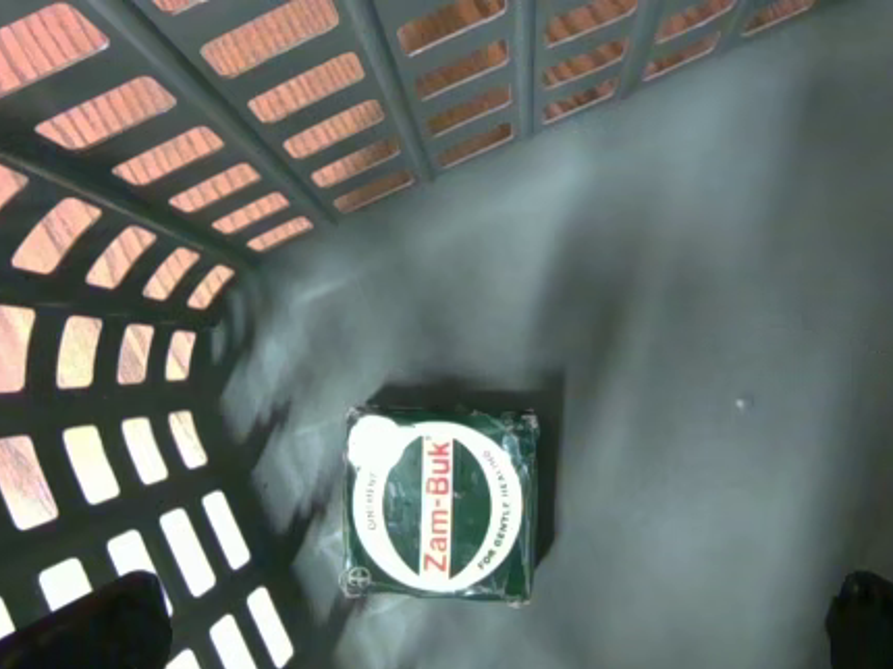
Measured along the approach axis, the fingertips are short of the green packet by 4.5 in.
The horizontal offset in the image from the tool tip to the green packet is 0.7 in left.
